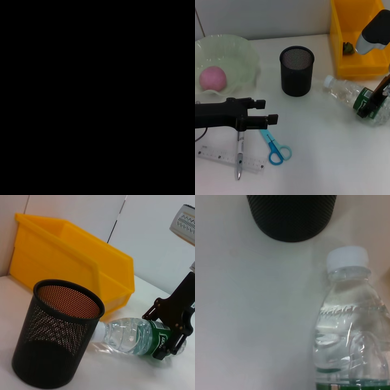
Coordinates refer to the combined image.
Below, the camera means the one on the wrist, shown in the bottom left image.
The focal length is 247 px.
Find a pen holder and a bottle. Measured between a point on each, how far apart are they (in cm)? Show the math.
Pen holder: pixel (57, 333), depth: about 26.7 cm
Bottle: pixel (126, 337), depth: about 37.5 cm
Offset across the image: about 7.7 cm
Depth offset = 37.5 - 26.7 = 10.8 cm
Distance = sqrt(offset across the image^2 + depth offset^2) = sqrt(7.7^2 + 10.8^2) = 13.3 cm
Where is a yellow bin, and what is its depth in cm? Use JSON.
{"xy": [81, 264], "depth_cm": 41.0}
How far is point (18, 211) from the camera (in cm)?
42.7
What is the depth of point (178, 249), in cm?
80.0
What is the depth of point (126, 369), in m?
0.383
